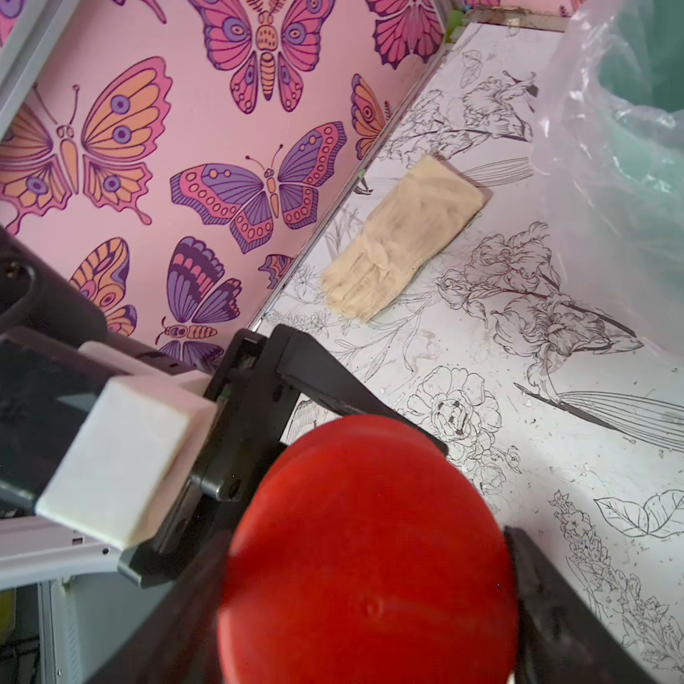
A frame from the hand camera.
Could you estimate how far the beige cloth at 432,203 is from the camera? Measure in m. Approx. 0.524 m.
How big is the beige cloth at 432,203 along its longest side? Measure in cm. Approx. 24.1 cm.
